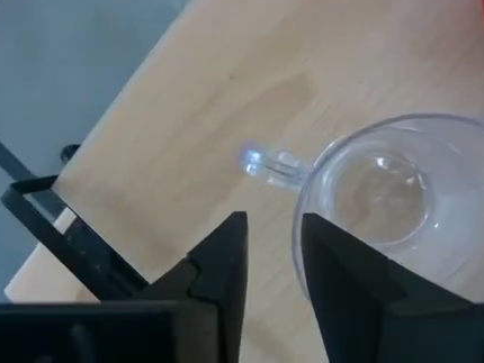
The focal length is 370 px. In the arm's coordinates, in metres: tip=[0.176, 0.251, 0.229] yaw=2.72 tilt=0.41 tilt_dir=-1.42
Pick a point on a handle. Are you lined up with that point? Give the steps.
Handle: at (269, 164)
Spot straight below the gripper: (303, 194)
Error right in the picture ≈ -0.021 m
Error up in the picture ≈ 0.018 m
Picture right, in the arm's axes = (cos(yaw), sin(yaw)) = (cos(2.72), sin(2.72)) = (-0.912, 0.409)
Picture up, in the arm's axes = (-sin(yaw), cos(yaw)) = (-0.409, -0.912)
Move = error right × picture right + error up × picture up = -0.021 × (-0.912, 0.409) + 0.018 × (-0.409, -0.912) = (0.012, -0.025) m
Goal = tip + move = (0.176, 0.251) + (0.012, -0.025) = (0.188, 0.226) m
Length of the move = √(0.012² + (-0.025)²) = 0.028 m
Lined up (within 0.02 m)? 0.028 ≥ 0.02, so no
